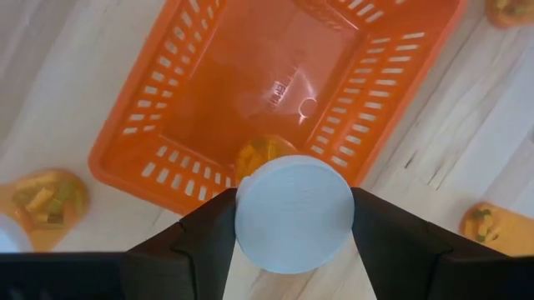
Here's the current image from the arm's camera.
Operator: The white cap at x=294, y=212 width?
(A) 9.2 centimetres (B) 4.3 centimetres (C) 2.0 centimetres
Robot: B
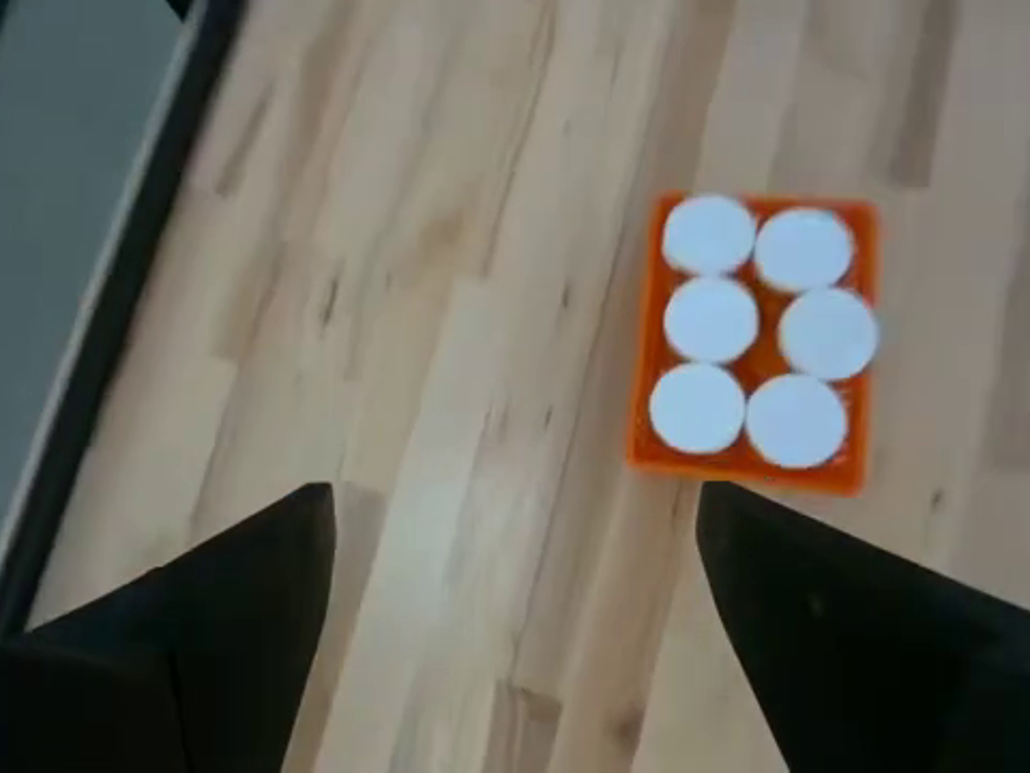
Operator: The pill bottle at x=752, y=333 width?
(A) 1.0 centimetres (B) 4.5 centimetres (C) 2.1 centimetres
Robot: B
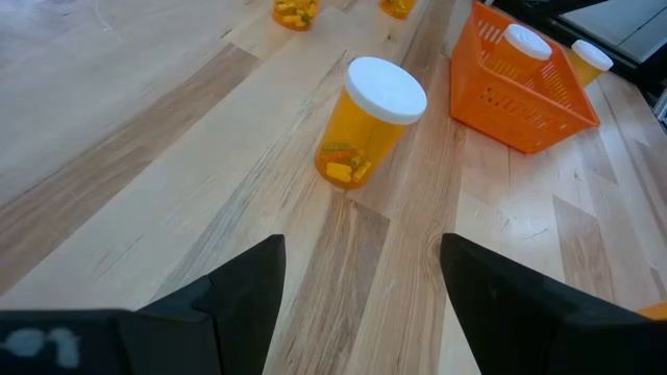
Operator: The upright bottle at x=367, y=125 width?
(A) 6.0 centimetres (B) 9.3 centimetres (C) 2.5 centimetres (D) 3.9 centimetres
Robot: D
